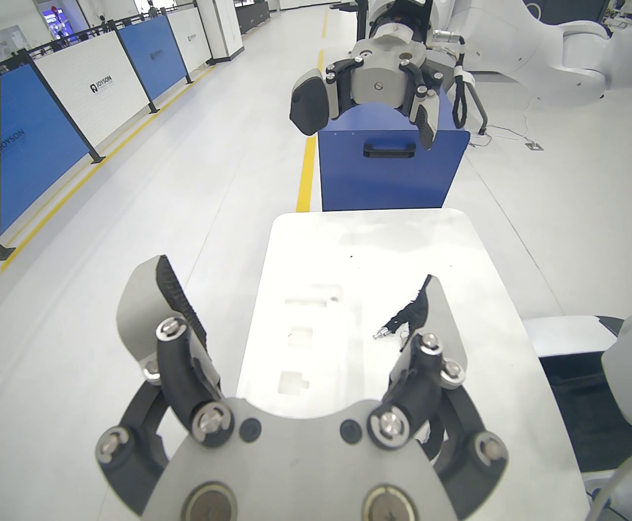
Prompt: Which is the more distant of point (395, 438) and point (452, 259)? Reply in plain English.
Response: Ranking point (395, 438) and point (452, 259) by depth, the farther comes out as point (452, 259).

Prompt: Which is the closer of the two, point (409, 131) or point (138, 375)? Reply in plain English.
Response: Between point (409, 131) and point (138, 375), the one more in the foreground is point (409, 131).

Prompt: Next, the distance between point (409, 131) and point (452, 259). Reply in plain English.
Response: The estimated distance from point (452, 259) to point (409, 131) is 36.1 cm.

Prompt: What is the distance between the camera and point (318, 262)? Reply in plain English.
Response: Point (318, 262) has a depth from the camera of 65.5 cm.

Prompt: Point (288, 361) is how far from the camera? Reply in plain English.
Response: As far as I can tell, point (288, 361) is 46.6 cm from the camera.

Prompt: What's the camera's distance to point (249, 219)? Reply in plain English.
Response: Measured from the camera, point (249, 219) is 173.0 cm away.

